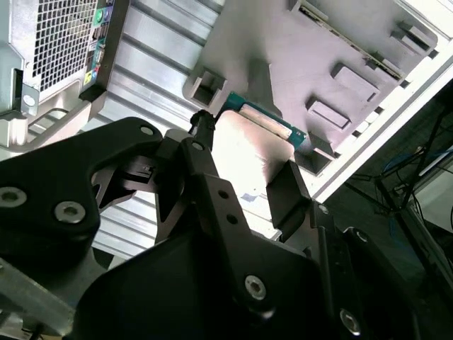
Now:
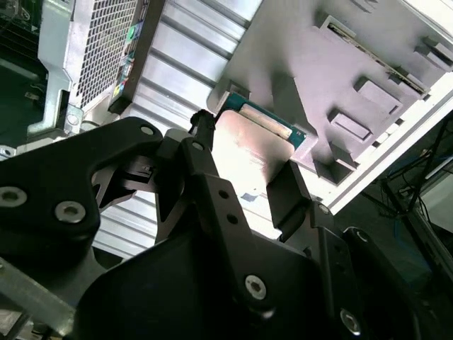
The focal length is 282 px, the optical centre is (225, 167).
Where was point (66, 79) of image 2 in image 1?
[16, 57]
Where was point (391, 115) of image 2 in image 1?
[370, 103]
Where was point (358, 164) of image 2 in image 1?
[339, 155]
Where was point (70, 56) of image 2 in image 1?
[16, 30]
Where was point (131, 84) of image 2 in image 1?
[104, 71]
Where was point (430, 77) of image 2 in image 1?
[408, 63]
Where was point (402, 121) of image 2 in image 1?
[382, 109]
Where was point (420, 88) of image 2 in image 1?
[397, 73]
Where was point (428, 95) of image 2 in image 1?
[406, 81]
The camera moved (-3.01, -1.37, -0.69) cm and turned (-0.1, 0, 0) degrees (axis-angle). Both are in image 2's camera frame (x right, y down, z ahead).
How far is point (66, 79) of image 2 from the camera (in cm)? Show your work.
In image 1: (16, 57)
Lens distortion: small
With the camera's turn undone = (16, 57) rotated by (0.1, 0, 0) degrees = (16, 56)
Parallax in x = 16 - 66 = -50 px
Pixels from centre = 16 - 225 = -209 px
Depth = (focal length * move right - pixels from centre * move ahead) / parallax = (282 * (-3.01) - (-209) * (-0.69)) / (-50) = (-848.82 - 144.21) / (-50) = -993.03 / (-50) = 19.9 cm
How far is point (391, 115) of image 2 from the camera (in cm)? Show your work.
In image 1: (370, 103)
Lens distortion: small
With the camera's turn undone = (370, 103) rotated by (0.1, 0, 0) degrees = (370, 102)
Parallax in x = 370 - 391 = -21 px
Pixels from centre = 370 - 225 = 145 px
Depth = (focal length * move right - pixels from centre * move ahead) / parallax = (282 * (-3.01) - 145 * (-0.69)) / (-21) = (-848.82 - (-100.05)) / (-21) = -748.77 / (-21) = 35.7 cm
